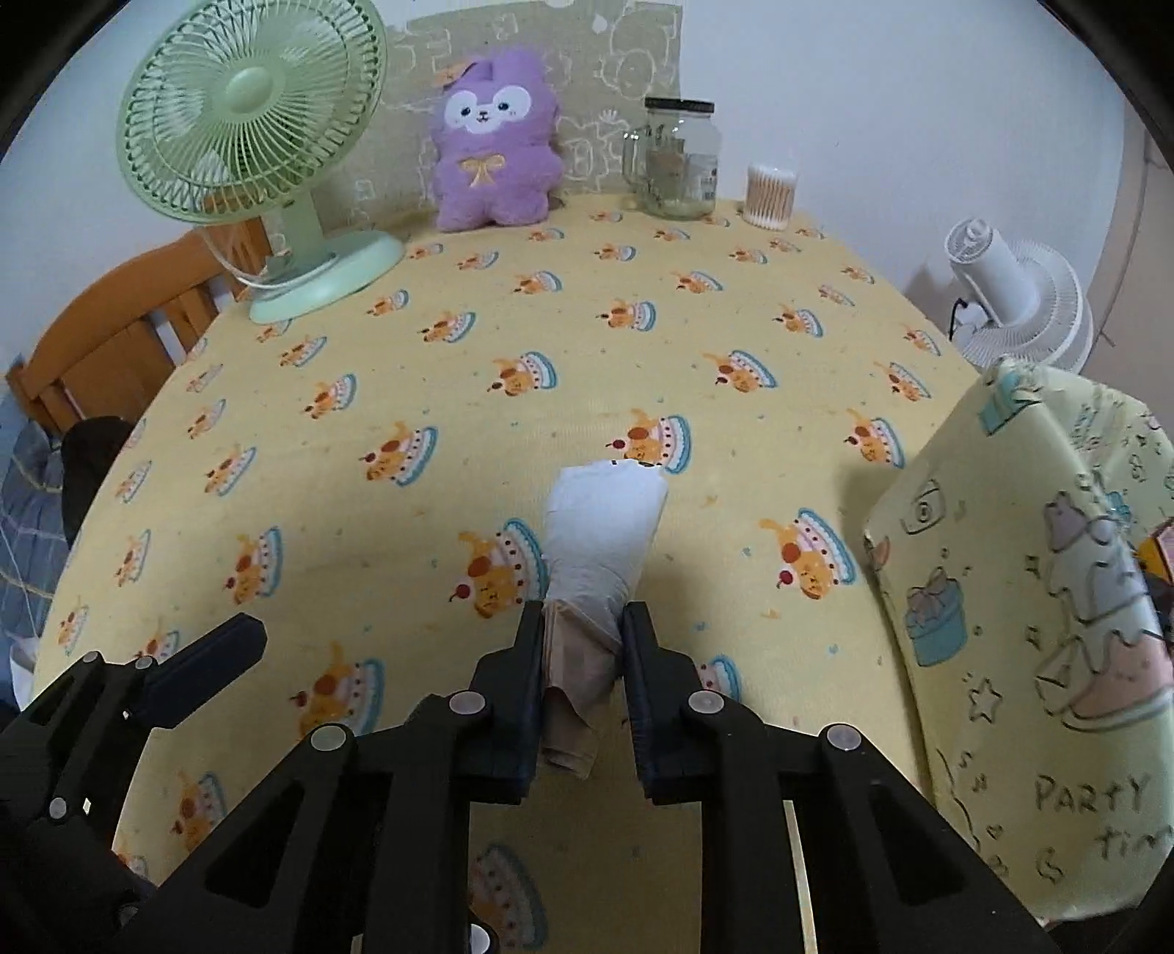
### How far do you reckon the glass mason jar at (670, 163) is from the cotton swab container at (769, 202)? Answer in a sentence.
They're about 121 millimetres apart.

